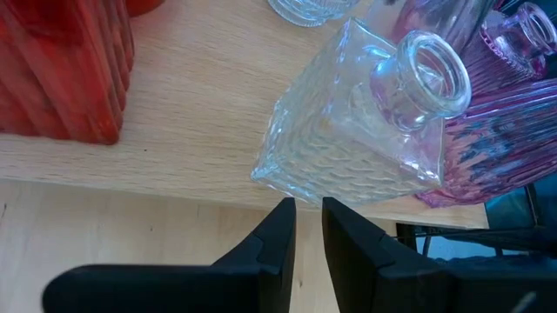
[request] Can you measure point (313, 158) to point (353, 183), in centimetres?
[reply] 1.9 centimetres
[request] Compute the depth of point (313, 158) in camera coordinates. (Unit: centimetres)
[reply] 10.5 centimetres
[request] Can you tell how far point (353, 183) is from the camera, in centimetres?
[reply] 11.0 centimetres
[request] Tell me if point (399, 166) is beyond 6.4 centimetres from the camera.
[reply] Yes
